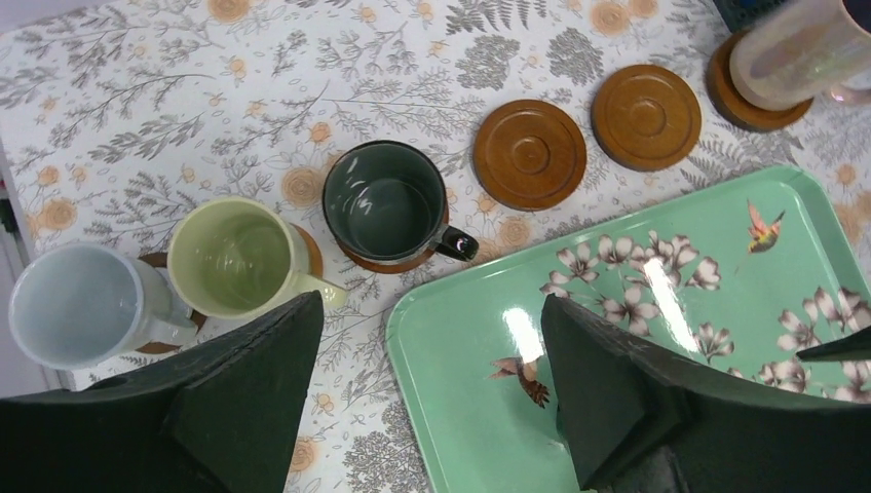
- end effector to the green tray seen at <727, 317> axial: 14 cm
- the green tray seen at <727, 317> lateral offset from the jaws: right by 28 cm
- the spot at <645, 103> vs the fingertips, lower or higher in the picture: higher
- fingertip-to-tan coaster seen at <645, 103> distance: 40 cm
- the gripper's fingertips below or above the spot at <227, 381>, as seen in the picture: above
